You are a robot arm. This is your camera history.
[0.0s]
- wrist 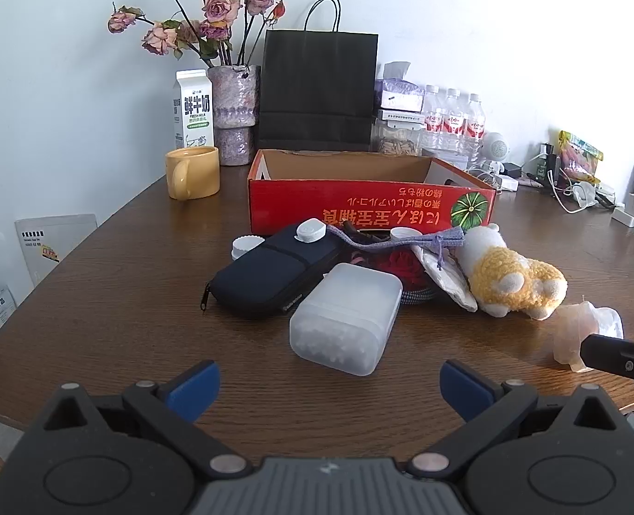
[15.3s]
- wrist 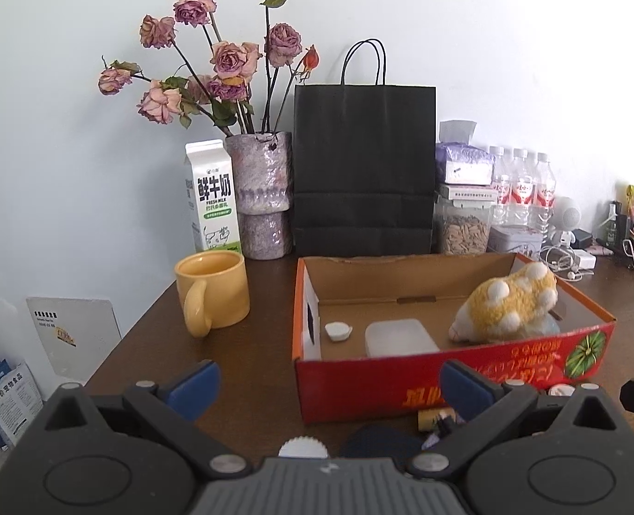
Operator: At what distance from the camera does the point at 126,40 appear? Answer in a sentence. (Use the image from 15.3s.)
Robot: In camera coordinates, the point at 126,40 has a depth of 619 millimeters.
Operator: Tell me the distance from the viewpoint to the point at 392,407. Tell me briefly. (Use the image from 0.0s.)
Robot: The depth of the point at 392,407 is 209 millimeters.
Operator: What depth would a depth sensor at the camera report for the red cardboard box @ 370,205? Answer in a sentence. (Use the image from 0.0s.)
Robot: The range from the camera to the red cardboard box @ 370,205 is 419 millimeters.
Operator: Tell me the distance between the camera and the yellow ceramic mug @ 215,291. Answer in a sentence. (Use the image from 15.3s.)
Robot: The estimated depth of the yellow ceramic mug @ 215,291 from the camera is 412 millimeters.
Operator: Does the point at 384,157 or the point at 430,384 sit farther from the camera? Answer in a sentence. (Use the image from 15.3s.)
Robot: Checking the point at 384,157 against the point at 430,384, the farther from the camera turns out to be the point at 384,157.
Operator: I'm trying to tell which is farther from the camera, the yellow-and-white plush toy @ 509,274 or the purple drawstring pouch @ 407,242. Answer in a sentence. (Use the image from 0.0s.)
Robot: Measured from the camera, the farther of the yellow-and-white plush toy @ 509,274 and the purple drawstring pouch @ 407,242 is the purple drawstring pouch.
